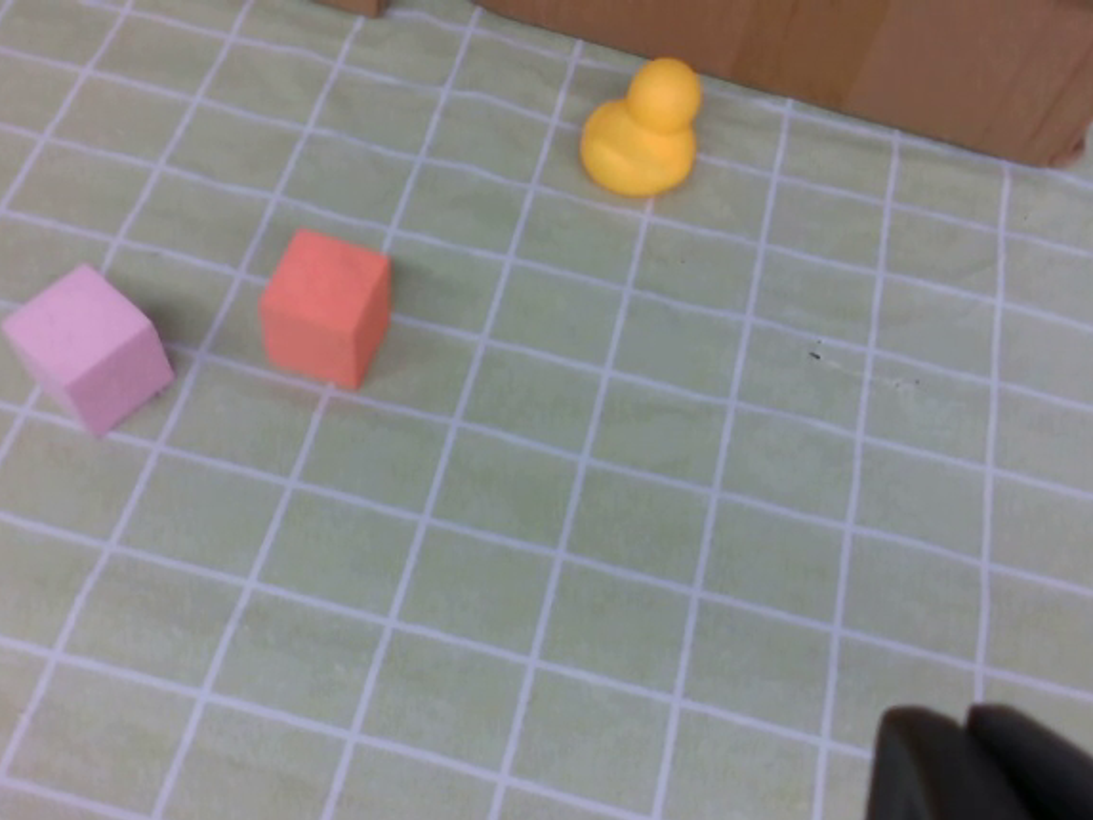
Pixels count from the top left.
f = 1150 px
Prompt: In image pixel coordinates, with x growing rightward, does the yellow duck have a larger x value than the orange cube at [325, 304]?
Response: yes

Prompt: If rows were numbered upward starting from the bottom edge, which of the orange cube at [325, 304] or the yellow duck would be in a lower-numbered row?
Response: the orange cube

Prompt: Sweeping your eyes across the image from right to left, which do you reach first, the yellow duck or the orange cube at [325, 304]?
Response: the yellow duck

